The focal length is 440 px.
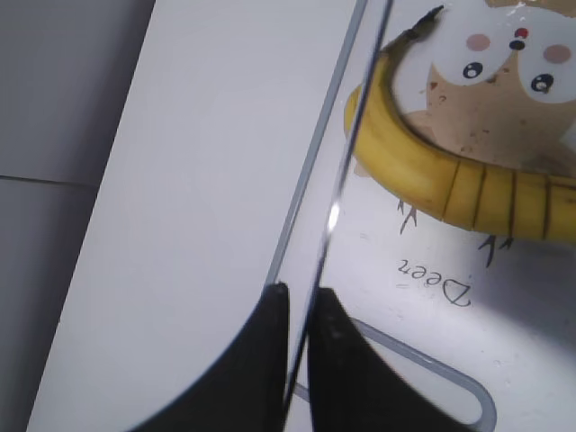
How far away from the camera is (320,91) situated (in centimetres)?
31.8

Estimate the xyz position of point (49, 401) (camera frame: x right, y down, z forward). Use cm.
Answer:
(-24.3, 20.1, 44.7)

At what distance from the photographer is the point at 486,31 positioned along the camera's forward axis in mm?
264

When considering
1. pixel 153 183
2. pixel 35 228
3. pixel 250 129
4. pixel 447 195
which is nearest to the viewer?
pixel 447 195

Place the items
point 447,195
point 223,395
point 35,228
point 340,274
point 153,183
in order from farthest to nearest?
point 35,228 > point 153,183 > point 340,274 > point 447,195 > point 223,395

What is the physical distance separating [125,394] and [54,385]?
101mm

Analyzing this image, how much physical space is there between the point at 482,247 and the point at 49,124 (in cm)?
37.7

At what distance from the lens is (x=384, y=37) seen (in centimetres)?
29.2

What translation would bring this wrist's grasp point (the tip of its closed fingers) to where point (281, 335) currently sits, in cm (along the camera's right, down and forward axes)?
(-0.4, -0.5, -2.9)

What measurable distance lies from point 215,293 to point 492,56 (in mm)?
257

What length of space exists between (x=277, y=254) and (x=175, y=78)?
184mm

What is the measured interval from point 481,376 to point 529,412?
1.15 inches

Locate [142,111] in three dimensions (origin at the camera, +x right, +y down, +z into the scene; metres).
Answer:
(-0.135, -0.083, 0.406)

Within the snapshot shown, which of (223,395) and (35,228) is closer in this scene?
(223,395)

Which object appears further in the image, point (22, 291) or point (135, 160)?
point (22, 291)

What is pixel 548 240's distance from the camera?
0.227 metres

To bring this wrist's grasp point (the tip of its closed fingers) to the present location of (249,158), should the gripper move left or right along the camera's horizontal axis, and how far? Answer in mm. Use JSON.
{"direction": "left", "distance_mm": 34}

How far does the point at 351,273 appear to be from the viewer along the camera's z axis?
0.296 meters

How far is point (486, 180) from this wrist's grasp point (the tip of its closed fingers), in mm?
158

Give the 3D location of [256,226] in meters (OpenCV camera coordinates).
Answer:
(-0.026, 0.019, 0.339)

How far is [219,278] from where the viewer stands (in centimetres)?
35.4

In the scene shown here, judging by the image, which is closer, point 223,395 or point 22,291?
point 223,395

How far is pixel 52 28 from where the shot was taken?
1.241ft

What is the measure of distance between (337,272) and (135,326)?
20.5 centimetres

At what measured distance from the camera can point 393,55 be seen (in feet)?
0.897

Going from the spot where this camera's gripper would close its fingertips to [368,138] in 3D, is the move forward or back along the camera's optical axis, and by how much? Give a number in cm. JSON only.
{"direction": "forward", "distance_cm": 14.3}

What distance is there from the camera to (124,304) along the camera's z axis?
15.89 inches
